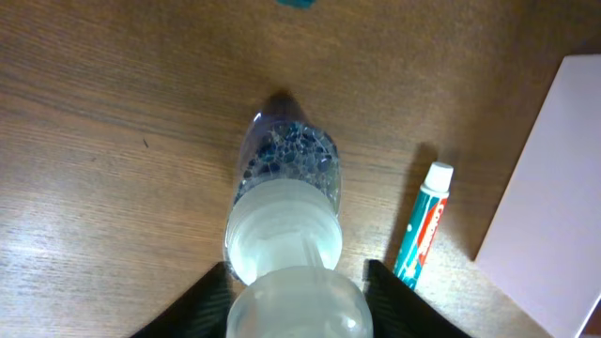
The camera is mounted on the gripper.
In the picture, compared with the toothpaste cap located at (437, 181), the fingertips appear lower.
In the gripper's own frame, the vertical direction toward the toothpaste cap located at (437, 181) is down.
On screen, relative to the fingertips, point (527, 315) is lower.
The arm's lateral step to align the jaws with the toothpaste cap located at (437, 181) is 10 centimeters to the right.
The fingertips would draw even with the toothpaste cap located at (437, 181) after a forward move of 13 centimeters.
